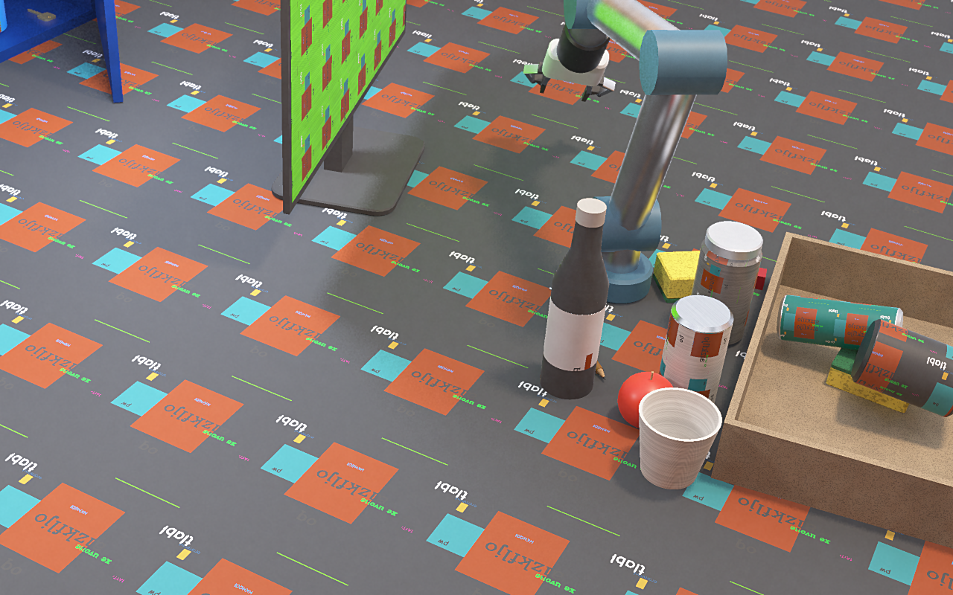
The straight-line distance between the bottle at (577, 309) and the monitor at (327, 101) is 46 cm.
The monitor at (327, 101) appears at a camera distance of 161 cm.
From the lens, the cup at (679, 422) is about 135 cm away.
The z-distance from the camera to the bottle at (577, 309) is 136 cm.
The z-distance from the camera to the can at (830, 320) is 147 cm.
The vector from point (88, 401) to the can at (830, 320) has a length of 82 cm.
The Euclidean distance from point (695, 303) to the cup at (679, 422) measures 13 cm.
